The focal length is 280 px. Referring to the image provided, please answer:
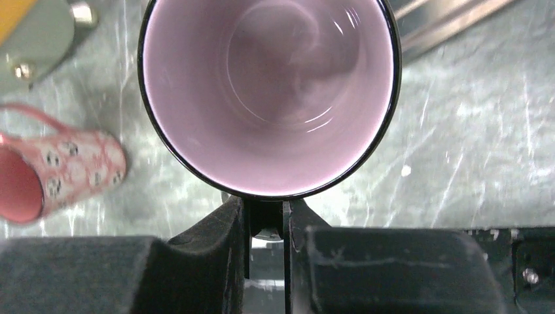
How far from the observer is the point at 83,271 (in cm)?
3.1

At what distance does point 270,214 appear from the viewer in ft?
0.426

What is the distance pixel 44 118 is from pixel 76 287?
1.358ft

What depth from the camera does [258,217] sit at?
0.133 meters

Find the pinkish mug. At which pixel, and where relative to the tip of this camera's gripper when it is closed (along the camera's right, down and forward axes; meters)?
(268, 91), offset (-0.002, -0.053, 0.004)

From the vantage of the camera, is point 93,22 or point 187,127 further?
point 93,22

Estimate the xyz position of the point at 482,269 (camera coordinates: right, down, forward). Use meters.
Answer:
(0.022, 0.013, 0.032)

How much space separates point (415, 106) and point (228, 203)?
0.253m

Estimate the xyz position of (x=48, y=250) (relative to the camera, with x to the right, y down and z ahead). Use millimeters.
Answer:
(-27, 11, 33)

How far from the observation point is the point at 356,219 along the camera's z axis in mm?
336

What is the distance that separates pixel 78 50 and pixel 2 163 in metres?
0.166

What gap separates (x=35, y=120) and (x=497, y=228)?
24.25 inches

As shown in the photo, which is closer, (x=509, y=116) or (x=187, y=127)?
(x=187, y=127)

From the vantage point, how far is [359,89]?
0.121 meters

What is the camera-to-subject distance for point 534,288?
0.303 meters

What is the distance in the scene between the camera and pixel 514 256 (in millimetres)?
302

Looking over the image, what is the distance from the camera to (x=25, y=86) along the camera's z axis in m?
0.385

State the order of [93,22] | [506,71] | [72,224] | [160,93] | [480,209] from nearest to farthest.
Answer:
[160,93] < [506,71] < [480,209] < [93,22] < [72,224]
